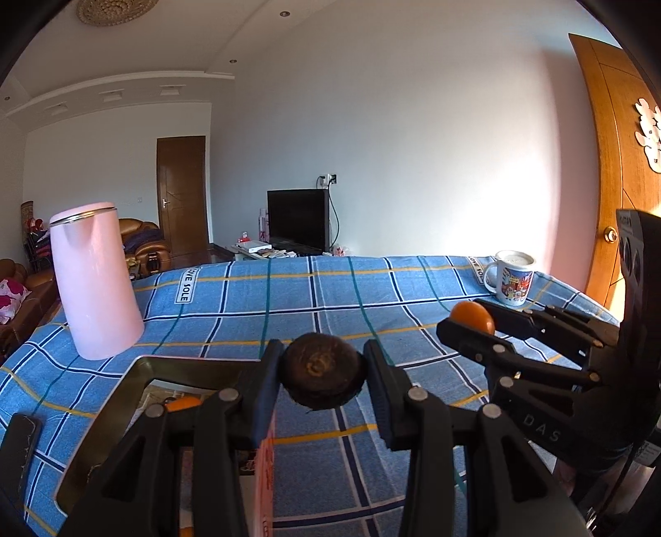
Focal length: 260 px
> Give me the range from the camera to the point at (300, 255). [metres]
1.923 metres
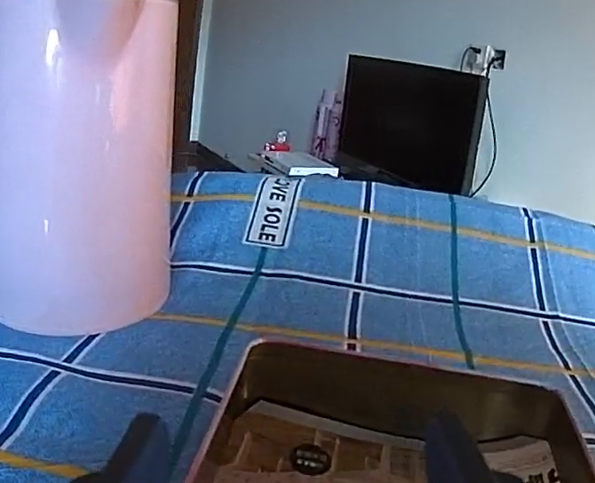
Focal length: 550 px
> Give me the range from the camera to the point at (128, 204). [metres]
0.314 metres
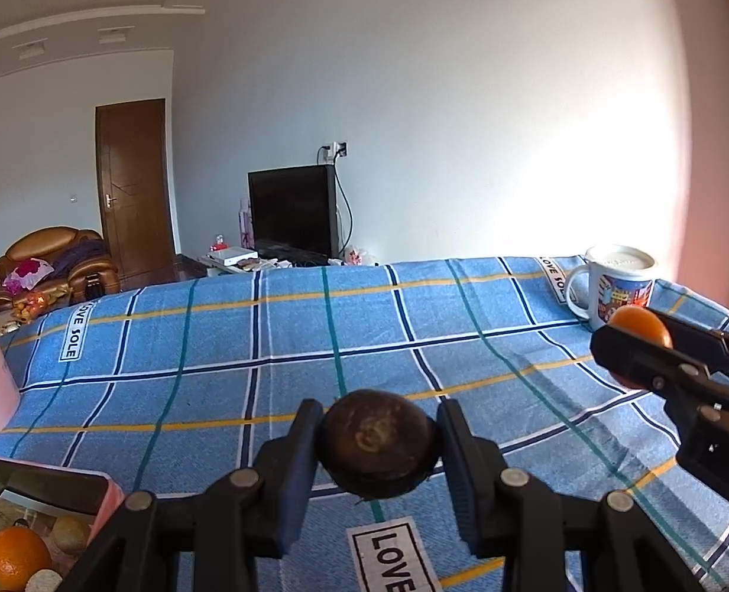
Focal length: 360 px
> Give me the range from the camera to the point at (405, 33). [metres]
1.229 metres
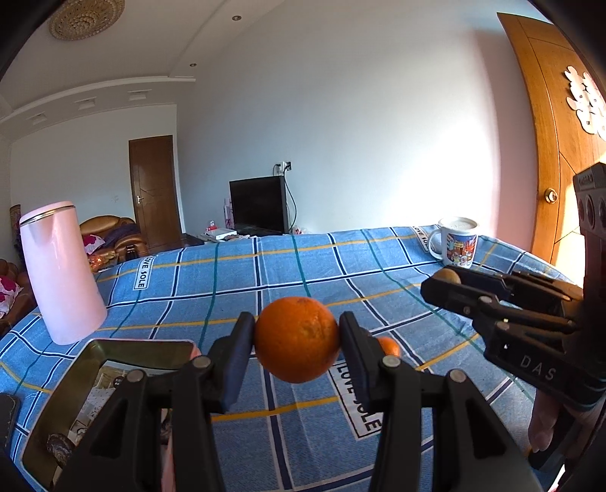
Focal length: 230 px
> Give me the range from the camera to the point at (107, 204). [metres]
2.897 metres
